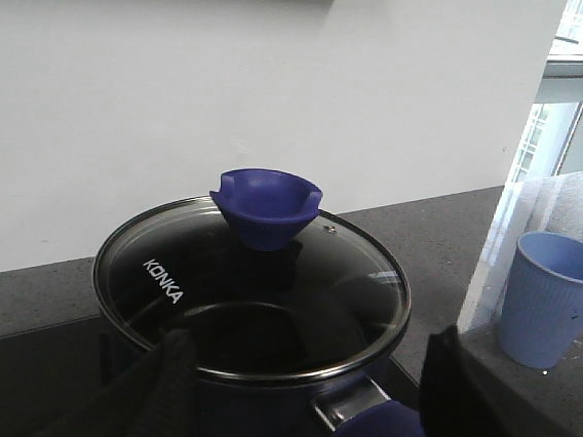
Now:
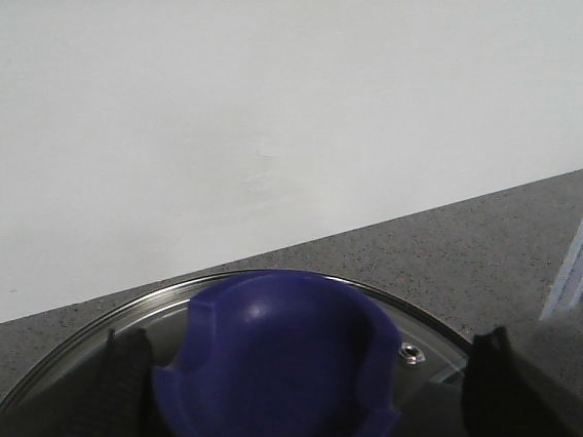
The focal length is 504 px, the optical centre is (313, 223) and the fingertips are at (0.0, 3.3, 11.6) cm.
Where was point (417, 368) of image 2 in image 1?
[332, 234]
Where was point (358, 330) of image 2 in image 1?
[302, 191]
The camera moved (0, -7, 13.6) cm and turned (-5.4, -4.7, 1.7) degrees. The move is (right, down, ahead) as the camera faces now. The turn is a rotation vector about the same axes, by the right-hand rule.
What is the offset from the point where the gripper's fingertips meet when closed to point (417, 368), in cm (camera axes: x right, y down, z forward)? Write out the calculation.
Same point in image 1: (332, 234)
Lens distortion: small
Corrected for the turn = (332, 234) rotated by (5.4, 4.7, -1.7) degrees = (373, 185)
Shift in y = 185 − 368 = -183 px
Pixels from centre = 185 − 223 = -38 px
Depth = (focal length × move down − pixels from centre × move ahead) / shift = (504 × (-7) − (-38) × 13.6) / (-183) = (-3528 − (-516.8)) / (-183) = -3011.2 / (-183) = 16.5 cm
Right of the camera = (x − centre x) × depth / focal length = (417 − 313) × 16.5 / 504 = 3.4 cm
Down from the camera = (y − centre y) × depth / focal length = (368 − 223) × 16.5 / 504 = 4.7 cm
From the fingertips = (right, down, depth) − fingertips = (3.4, 4.7, 16.5) − (0.0, 3.3, 11.6) = (3.4, 1.4, 4.9) cm
Is that point where the fingertips would close? no
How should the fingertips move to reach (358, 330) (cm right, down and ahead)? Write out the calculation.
Same point in image 1: (302, 191)
Lens distortion: small
Corrected for the turn = (302, 191) rotated by (5.4, 4.7, -1.7) degrees = (342, 143)
Shift in y = 143 − 330 = -187 px
Pixels from centre = 143 − 223 = -80 px
Depth = (focal length × move down − pixels from centre × move ahead) / shift = (504 × (-7) − (-80) × 13.6) / (-187) = (-3528 − (-1088)) / (-187) = -2440 / (-187) = 13.0 cm
Right of the camera = (x − centre x) × depth / focal length = (358 − 313) × 13.0 / 504 = 1.2 cm
Down from the camera = (y − centre y) × depth / focal length = (330 − 223) × 13.0 / 504 = 2.8 cm
From the fingertips = (right, down, depth) − fingertips = (1.2, 2.8, 13.0) − (0.0, 3.3, 11.6) = (1.2, -0.5, 1.4) cm
Is that point where the fingertips would close? maybe
